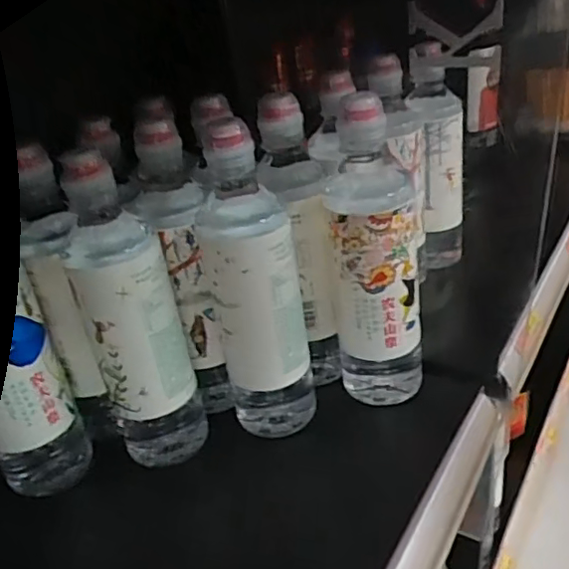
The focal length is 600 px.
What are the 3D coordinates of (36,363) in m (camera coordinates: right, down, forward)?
(-0.162, 0.052, 0.391)

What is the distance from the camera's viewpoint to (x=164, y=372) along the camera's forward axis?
15.92 inches

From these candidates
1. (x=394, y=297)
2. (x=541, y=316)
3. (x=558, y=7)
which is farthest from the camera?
(x=558, y=7)

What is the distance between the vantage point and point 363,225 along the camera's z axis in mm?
386

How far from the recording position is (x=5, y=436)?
395mm

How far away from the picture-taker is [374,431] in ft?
1.519

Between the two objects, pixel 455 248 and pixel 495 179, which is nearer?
pixel 455 248

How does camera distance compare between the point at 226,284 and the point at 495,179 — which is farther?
the point at 495,179

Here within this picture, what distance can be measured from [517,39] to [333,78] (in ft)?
1.592

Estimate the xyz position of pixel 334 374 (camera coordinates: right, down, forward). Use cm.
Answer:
(4.2, 7.5, 49.8)

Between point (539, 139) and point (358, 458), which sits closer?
point (358, 458)

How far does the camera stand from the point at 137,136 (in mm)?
402

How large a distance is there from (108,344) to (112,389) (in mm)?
39

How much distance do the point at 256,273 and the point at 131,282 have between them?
0.255 ft

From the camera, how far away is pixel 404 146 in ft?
1.787

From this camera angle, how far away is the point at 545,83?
0.832m

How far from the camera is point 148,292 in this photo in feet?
1.246

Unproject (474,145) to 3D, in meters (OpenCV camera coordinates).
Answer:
(0.277, -0.203, 0.876)

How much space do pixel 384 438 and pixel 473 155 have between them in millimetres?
562

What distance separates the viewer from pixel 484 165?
0.902 metres

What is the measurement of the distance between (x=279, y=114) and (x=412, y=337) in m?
0.184

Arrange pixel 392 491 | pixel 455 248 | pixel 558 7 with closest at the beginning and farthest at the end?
pixel 392 491, pixel 455 248, pixel 558 7

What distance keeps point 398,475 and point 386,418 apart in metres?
0.046
